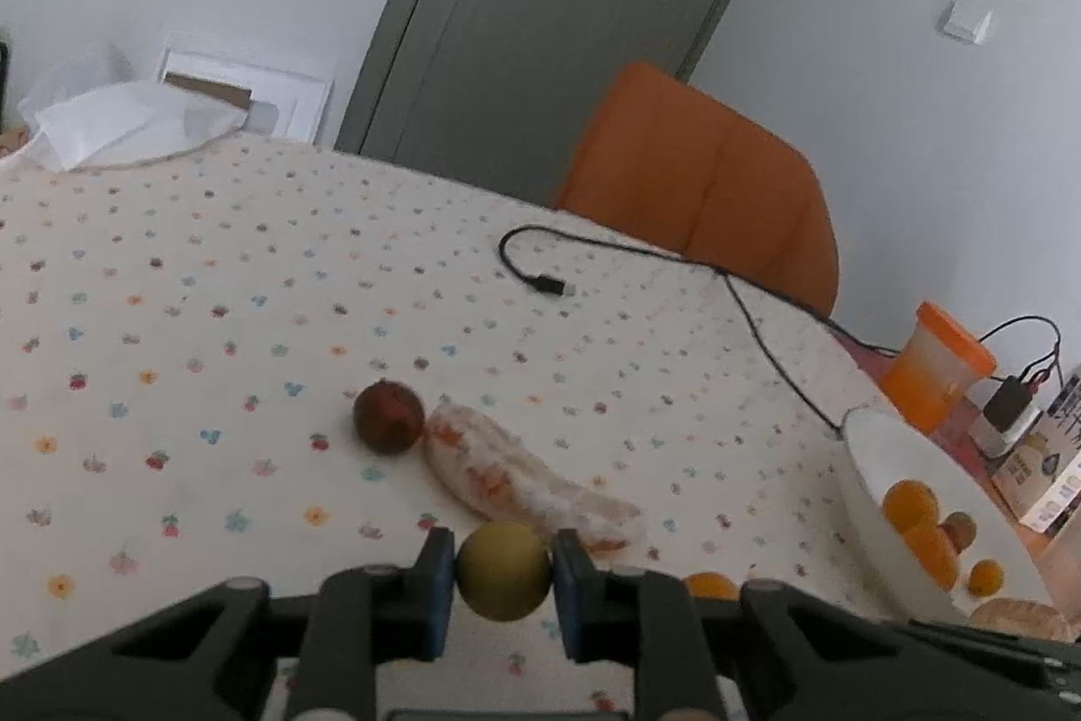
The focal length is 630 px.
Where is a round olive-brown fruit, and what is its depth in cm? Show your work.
Location: (503, 561)
Opposite edges: (503, 522), (503, 622)
Apparent size = 622 - 522 = 100 px
Physical size ≈ 2.3 cm
Distance = focal length * physical size / apparent size = 630 * 2.3 / 100 = 14.5 cm
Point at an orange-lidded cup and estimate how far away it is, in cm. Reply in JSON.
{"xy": [941, 360], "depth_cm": 47.6}
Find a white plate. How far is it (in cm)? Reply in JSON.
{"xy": [880, 451], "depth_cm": 35.0}
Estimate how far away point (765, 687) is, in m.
0.077
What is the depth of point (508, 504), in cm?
19.6
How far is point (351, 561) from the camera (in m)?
0.172
